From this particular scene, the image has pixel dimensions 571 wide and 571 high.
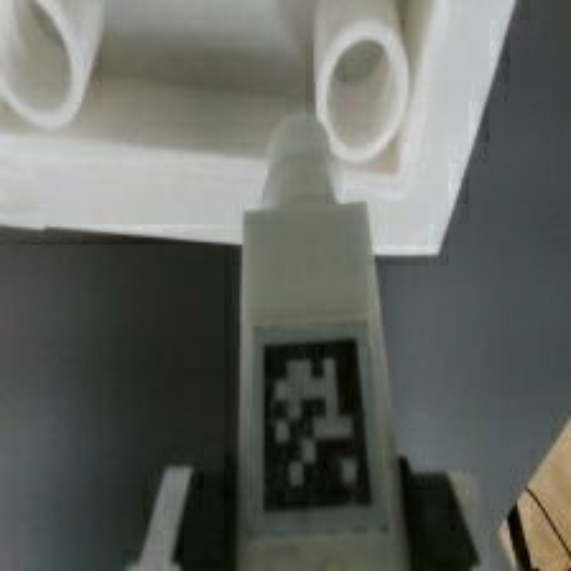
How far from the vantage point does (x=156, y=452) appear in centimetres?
30.4

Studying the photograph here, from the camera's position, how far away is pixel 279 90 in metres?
0.17

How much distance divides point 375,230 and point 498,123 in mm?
68

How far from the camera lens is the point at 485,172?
0.660 feet

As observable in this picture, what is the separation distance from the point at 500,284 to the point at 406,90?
129 mm

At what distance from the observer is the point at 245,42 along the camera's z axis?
0.17 metres

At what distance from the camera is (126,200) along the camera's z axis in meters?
0.16

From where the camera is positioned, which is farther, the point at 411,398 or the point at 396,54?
the point at 411,398

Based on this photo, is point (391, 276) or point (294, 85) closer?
point (294, 85)

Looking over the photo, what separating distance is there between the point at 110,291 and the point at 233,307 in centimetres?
6.9

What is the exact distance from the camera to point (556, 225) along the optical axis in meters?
0.22

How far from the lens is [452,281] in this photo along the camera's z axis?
234mm

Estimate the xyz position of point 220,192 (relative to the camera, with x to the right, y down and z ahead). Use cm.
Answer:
(-2.8, -2.0, 16.4)

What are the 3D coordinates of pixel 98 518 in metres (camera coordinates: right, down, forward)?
(-0.164, 0.115, 0.347)

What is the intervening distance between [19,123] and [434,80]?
15.5cm

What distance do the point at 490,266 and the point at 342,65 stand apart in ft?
0.40

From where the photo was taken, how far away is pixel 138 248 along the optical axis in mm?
216

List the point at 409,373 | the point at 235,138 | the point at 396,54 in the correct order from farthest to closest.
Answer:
the point at 409,373
the point at 235,138
the point at 396,54

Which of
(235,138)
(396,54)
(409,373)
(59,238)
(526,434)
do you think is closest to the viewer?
(396,54)

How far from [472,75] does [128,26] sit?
0.431 feet

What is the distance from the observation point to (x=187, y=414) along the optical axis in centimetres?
28.4

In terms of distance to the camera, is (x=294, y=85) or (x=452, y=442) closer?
(x=294, y=85)

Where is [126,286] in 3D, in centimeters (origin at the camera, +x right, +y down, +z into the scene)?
(-9.2, 0.2, 22.8)
